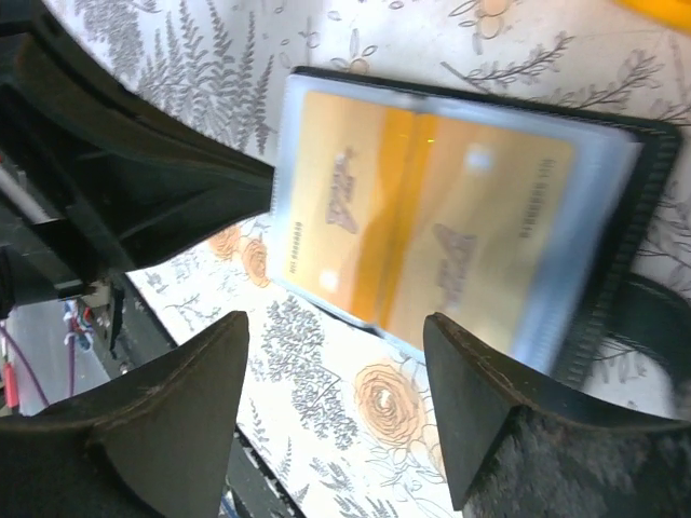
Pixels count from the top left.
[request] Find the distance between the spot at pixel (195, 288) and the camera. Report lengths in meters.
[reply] around 0.320 meters
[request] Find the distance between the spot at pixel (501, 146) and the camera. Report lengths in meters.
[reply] around 0.147 meters
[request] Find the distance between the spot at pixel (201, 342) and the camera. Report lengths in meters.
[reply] around 0.111 meters
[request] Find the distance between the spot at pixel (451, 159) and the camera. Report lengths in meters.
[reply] around 0.159 meters
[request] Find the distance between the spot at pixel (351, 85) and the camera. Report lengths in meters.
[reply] around 0.183 meters
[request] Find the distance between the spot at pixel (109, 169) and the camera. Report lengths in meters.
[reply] around 0.178 meters
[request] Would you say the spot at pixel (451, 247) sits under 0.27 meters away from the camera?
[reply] yes
